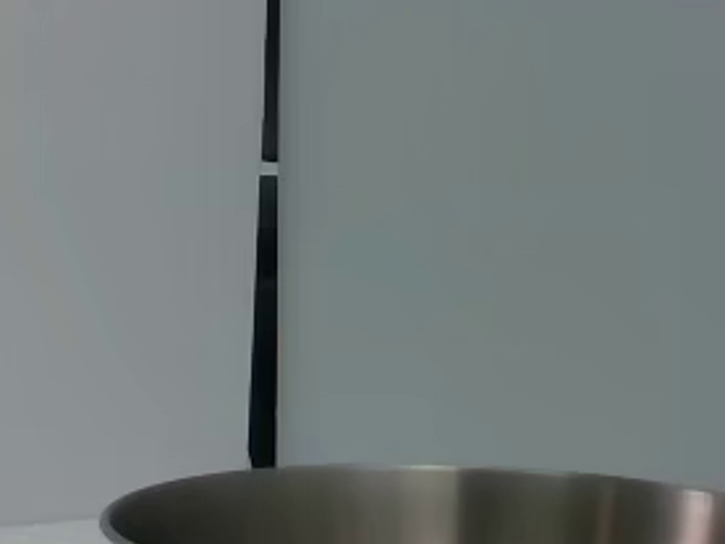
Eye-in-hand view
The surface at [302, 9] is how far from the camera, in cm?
~100.8 cm
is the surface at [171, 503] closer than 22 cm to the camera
nope
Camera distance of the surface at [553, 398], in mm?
~827 mm
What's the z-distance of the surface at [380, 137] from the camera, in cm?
~94.4 cm
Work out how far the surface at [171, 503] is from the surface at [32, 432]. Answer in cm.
~45.7 cm
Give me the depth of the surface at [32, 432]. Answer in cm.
~95.7 cm
